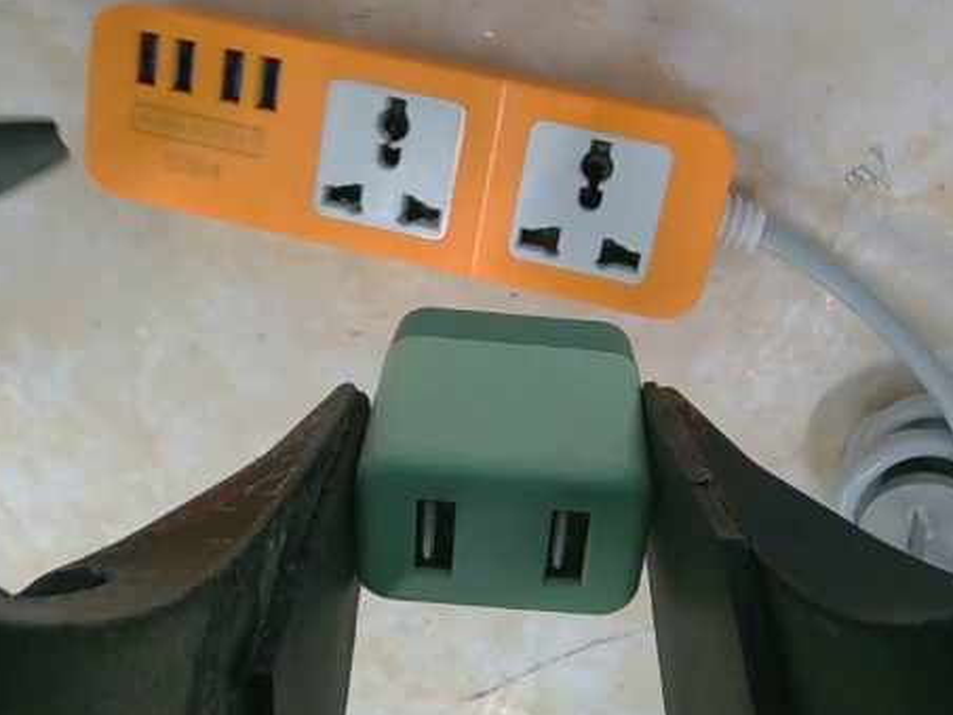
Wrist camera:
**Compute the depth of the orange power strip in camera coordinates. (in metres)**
0.22

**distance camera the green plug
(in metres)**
0.12

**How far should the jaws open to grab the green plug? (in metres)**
0.04

